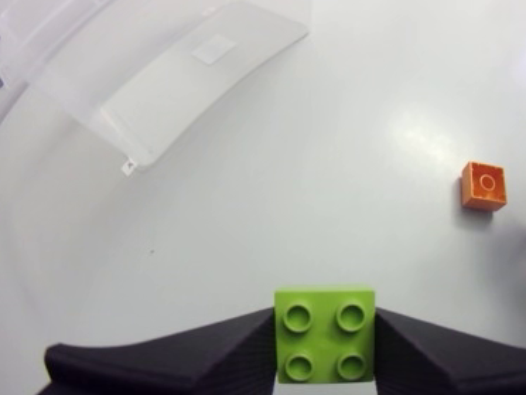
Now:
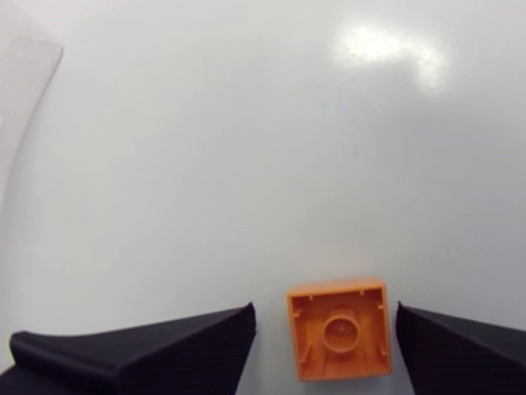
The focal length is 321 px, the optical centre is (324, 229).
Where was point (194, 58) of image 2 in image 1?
[413, 73]
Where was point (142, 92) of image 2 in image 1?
[383, 76]
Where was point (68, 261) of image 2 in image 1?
[310, 135]
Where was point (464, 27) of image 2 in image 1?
[525, 101]
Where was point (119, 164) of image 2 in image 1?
[367, 101]
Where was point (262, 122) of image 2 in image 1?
[447, 110]
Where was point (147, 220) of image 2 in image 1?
[385, 129]
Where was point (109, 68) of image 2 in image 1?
[357, 56]
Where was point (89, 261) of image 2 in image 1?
[333, 138]
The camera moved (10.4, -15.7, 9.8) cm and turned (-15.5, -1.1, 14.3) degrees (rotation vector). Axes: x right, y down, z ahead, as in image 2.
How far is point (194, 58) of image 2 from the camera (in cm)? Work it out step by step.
Same point in image 1: (413, 73)
Lens distortion: too large to triangulate
Depth by eye ≈ 12.7 cm
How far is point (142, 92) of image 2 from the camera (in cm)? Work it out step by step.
Same point in image 1: (383, 76)
Lens distortion: too large to triangulate
Depth by eye ≈ 12.9 cm
